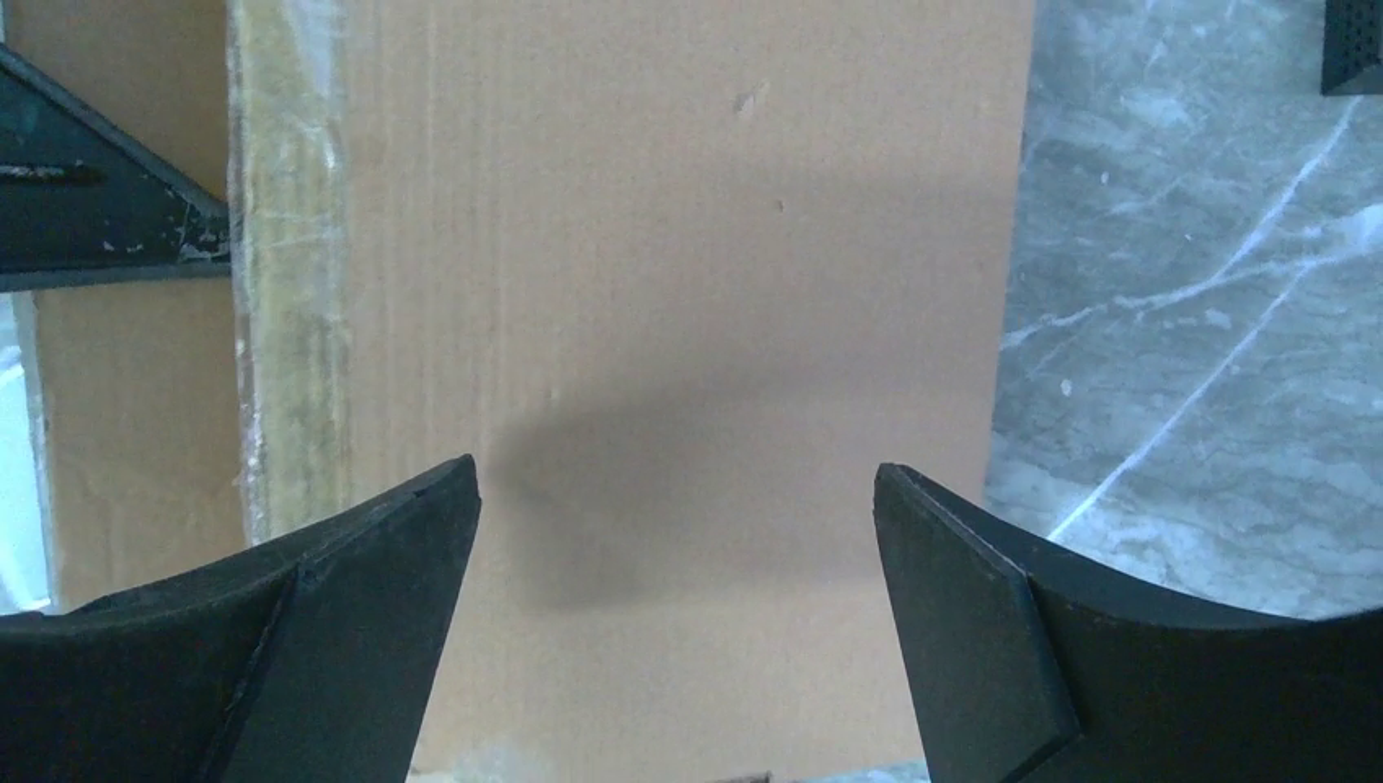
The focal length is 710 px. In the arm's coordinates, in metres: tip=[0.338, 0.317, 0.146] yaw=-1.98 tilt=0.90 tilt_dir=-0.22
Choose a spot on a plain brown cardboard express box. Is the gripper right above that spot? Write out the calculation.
Plain brown cardboard express box: at (654, 261)
Going straight down, the gripper lands at: (714, 461)
Error right in the image ~ -0.013 m
Error up in the image ~ 0.050 m
Image right, in the arm's axes = (cos(yaw), sin(yaw)) = (cos(-1.98), sin(-1.98)) = (-0.398, -0.917)
Image up, in the arm's axes = (-sin(yaw), cos(yaw)) = (0.917, -0.398)
Move = error right * image right + error up * image up = -0.013 * (-0.398, -0.917) + 0.050 * (0.917, -0.398) = (0.051, -0.008) m
New position = tip + move = (0.338, 0.317) + (0.051, -0.008) = (0.389, 0.309) m
Length of the move = sqrt(0.051**2 + (-0.008)**2) = 0.052 m
Lined up (within 0.02 m)? 0.052 >= 0.02, so no
